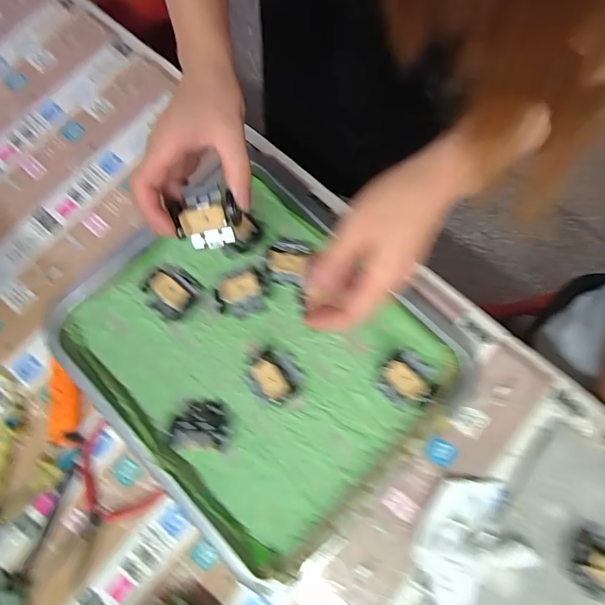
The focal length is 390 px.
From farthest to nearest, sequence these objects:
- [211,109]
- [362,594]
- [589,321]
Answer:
[589,321] → [362,594] → [211,109]

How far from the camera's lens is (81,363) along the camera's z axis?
0.347 meters

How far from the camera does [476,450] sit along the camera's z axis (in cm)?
33.7

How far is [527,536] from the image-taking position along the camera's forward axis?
315 mm

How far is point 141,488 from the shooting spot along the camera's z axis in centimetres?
33.5

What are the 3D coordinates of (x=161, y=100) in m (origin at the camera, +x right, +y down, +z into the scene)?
(-0.151, -0.216, 0.422)

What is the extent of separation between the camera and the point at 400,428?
33.6 centimetres

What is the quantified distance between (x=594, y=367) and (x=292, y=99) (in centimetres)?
46.9

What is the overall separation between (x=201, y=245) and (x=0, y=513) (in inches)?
11.00

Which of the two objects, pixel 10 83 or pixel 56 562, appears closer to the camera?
pixel 56 562

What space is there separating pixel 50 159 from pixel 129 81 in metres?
0.121

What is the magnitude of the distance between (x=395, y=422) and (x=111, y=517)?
9.91 inches

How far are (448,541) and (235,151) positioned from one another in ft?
1.079

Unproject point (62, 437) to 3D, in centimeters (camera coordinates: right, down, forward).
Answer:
(-20.8, 11.6, 34.0)

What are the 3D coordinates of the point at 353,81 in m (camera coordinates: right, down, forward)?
(0.055, -0.240, 0.428)

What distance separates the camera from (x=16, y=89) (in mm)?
436

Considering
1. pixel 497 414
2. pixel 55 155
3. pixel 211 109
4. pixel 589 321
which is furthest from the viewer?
pixel 589 321

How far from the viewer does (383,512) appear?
0.327 m

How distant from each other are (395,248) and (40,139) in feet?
1.330

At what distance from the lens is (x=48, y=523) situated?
0.330 meters

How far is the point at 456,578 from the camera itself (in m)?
0.300

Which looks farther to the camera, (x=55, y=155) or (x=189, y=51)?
(x=55, y=155)

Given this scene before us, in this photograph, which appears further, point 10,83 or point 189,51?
point 10,83
